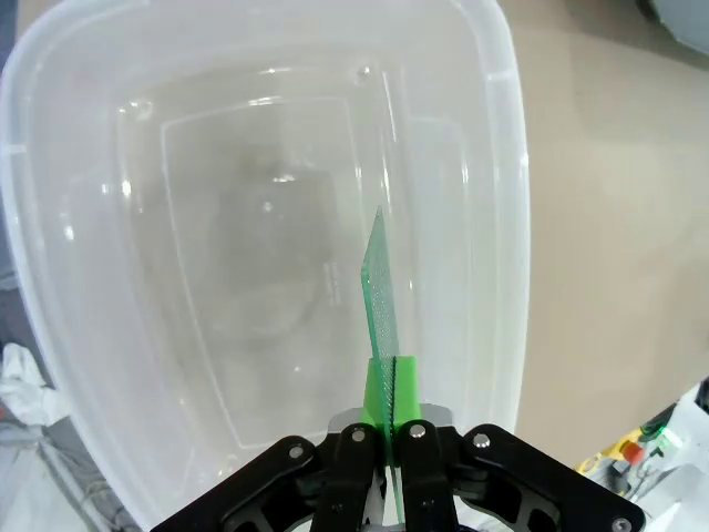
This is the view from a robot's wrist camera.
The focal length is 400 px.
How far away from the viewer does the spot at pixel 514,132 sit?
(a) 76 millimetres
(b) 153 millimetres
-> (b) 153 millimetres
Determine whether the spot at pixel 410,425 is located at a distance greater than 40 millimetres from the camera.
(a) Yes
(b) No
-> (a) Yes
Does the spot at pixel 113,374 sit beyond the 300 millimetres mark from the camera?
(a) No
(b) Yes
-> (a) No
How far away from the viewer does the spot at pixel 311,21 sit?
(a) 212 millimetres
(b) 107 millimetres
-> (a) 212 millimetres
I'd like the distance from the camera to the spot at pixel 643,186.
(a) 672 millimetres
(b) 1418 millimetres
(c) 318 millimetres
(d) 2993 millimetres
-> (c) 318 millimetres
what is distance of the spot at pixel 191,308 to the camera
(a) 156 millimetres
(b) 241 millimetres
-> (b) 241 millimetres
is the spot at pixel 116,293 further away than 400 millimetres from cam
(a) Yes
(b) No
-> (b) No
